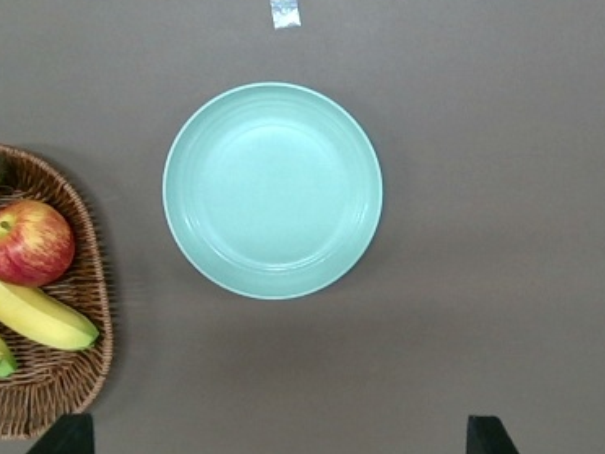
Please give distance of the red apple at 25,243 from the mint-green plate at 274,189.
The distance of the red apple at 25,243 from the mint-green plate at 274,189 is about 21.9 cm.
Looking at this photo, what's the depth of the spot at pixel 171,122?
The distance between the lens and the spot at pixel 171,122 is 58.5 cm.
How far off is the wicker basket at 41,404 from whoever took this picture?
From where the picture was taken, the wicker basket at 41,404 is about 62.3 cm away.
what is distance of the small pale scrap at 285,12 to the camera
Measured from the camera, the small pale scrap at 285,12 is 56.4 cm away.
